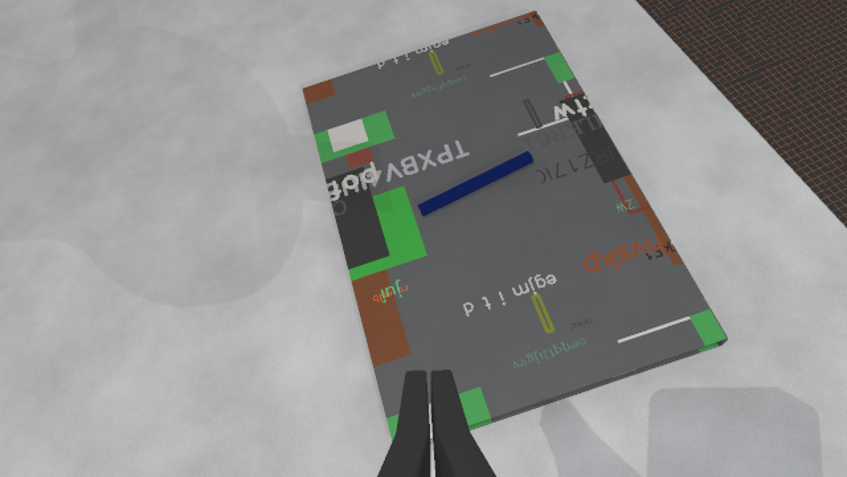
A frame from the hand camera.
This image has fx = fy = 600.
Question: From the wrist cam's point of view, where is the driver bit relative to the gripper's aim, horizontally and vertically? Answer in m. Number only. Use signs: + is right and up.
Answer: [0.032, 0.007]

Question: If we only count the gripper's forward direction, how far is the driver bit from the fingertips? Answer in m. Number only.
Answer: 0.186

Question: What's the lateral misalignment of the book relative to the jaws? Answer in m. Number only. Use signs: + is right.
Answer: 0.048

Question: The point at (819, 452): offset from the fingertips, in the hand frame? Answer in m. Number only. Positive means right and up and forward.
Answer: [0.167, -0.084, 0.080]

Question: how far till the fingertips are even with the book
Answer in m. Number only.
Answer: 0.161

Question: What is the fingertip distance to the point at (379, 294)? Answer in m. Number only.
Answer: 0.163

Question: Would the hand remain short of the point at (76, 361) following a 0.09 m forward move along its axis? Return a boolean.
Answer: true

